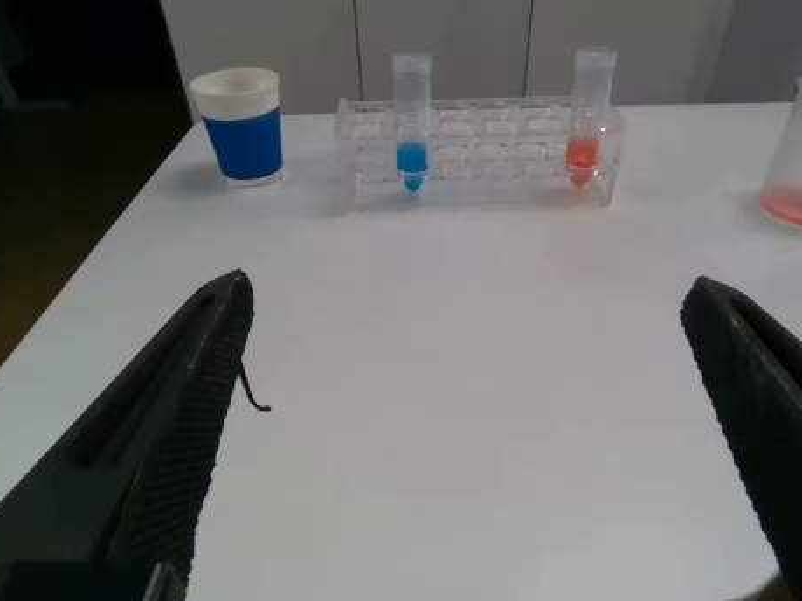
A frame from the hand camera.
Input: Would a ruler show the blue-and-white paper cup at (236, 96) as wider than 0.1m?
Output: no
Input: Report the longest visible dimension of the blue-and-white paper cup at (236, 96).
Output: 0.109m
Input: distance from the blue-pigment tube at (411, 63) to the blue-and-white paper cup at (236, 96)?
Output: 0.151m
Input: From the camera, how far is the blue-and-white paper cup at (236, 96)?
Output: 0.477m
